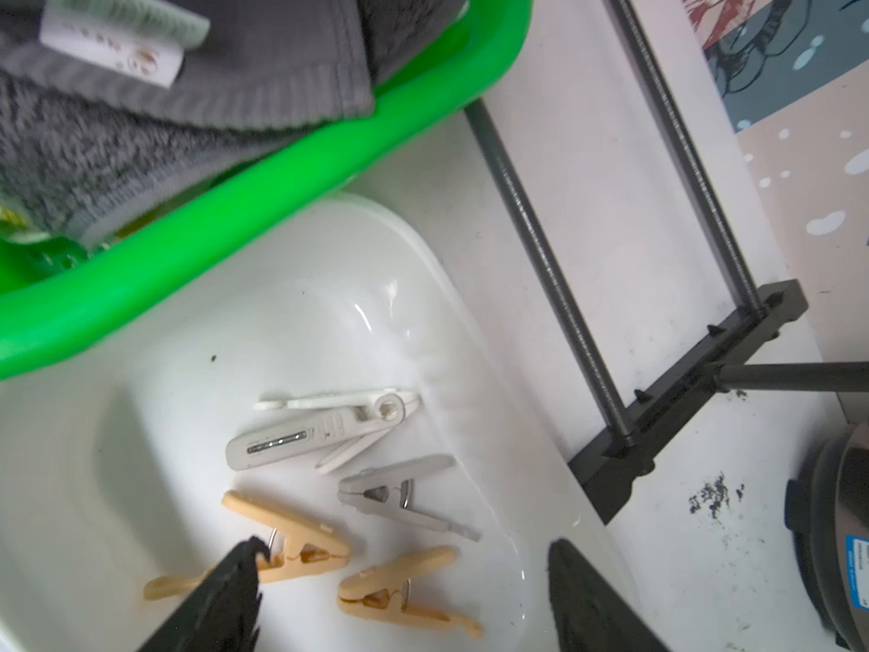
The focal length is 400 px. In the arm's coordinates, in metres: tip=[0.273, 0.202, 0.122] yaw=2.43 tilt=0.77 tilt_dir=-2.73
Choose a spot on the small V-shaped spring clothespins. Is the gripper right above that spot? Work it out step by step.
Small V-shaped spring clothespins: at (294, 440)
Where the gripper would land: (321, 493)
Offset right in the image ≈ -0.015 m
Offset up in the image ≈ 0.023 m
Image right, in the arm's axes = (cos(yaw), sin(yaw)) = (cos(2.43), sin(2.43)) = (-0.757, 0.653)
Image up, in the arm's axes = (-sin(yaw), cos(yaw)) = (-0.653, -0.757)
Move = offset right * image right + offset up * image up = -0.015 * (-0.757, 0.653) + 0.023 * (-0.653, -0.757) = (-0.004, -0.027) m
Target = tip + move = (0.273, 0.202) + (-0.004, -0.027) = (0.269, 0.175) m
Length of the move = sqrt((-0.004)^2 + (-0.027)^2) = 0.027 m
Lined up (within 0.02 m)? 0.027 >= 0.02, so no
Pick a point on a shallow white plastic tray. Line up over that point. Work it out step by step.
Shallow white plastic tray: at (42, 475)
Where the gripper would land: (321, 493)
Offset right in the image ≈ -0.099 m
Offset up in the image ≈ 0.014 m
Image right, in the arm's axes = (cos(yaw), sin(yaw)) = (cos(2.43), sin(2.43)) = (-0.757, 0.653)
Image up, in the arm's axes = (-sin(yaw), cos(yaw)) = (-0.653, -0.757)
Move = offset right * image right + offset up * image up = -0.099 * (-0.757, 0.653) + 0.014 * (-0.653, -0.757) = (0.066, -0.075) m
Target = tip + move = (0.273, 0.202) + (0.066, -0.075) = (0.339, 0.127) m
Length of the move = sqrt(0.066^2 + (-0.075)^2) = 0.100 m
Lined up to begin with (within 0.02 m)? 0.100 >= 0.02, so no
